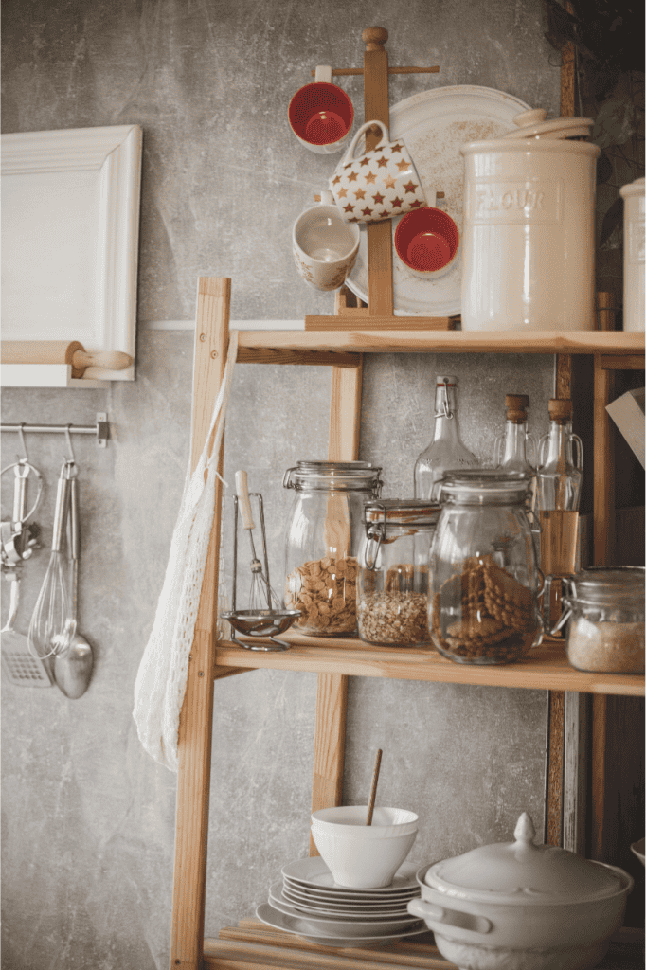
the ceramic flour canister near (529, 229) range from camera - 5.0 ft
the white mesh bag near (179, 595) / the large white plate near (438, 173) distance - 2.0 ft
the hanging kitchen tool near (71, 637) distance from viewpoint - 6.6 ft
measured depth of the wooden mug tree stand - 5.5 ft
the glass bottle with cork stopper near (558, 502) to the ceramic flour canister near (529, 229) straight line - 1.1 ft
